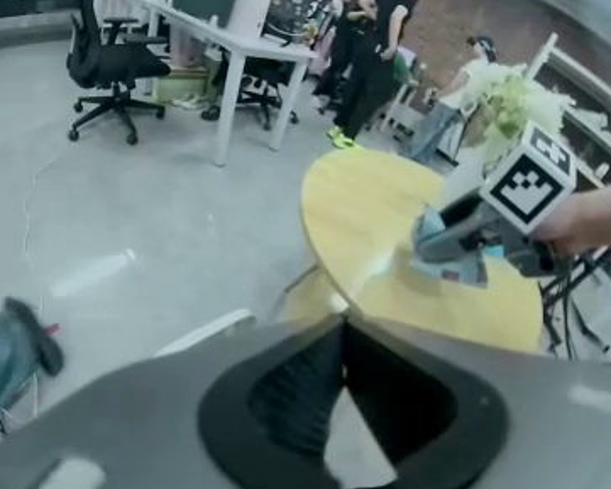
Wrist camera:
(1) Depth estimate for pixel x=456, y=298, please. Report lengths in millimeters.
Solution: 381 mm, roughly.
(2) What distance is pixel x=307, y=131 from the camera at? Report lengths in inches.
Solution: It's roughly 85.2 in from the lens.
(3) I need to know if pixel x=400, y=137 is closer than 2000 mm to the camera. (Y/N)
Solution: N.
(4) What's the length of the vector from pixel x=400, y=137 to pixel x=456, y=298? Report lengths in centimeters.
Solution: It comes to 309.8 cm.
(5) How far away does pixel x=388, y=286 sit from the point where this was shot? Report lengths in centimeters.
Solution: Depth: 36.2 cm.
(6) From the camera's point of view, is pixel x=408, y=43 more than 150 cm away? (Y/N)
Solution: Y.
